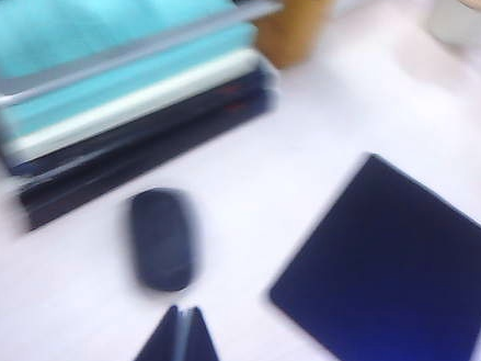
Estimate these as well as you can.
Question: how far away is the black mouse at pixel (161, 234) from the camera in this shot
(Unit: inches) Roughly is fine. Leave out the unit.
Answer: 17

Question: From the image, estimate how long the black mouse at pixel (161, 234) really is. (Unit: inches) Roughly is fine. Leave out the unit.
Answer: 4

Question: how wide the black mouse at pixel (161, 234) is? (Unit: inches) Roughly is fine. Leave out the unit.
Answer: 2

